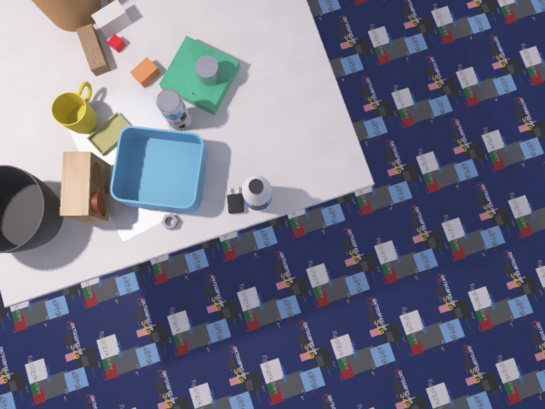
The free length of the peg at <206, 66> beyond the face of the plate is 2.0 inches.
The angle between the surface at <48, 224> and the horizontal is 85°.
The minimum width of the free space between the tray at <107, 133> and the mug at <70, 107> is 0.4 inches.
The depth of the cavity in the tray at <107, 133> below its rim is 0.4 inches.
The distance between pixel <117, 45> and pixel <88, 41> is 2.6 inches.
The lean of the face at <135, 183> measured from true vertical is 90°.
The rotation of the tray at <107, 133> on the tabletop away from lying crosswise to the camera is 43°.
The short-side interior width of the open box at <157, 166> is 6.2 inches.
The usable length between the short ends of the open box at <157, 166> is 6.9 inches.
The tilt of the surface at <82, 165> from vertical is 90°.
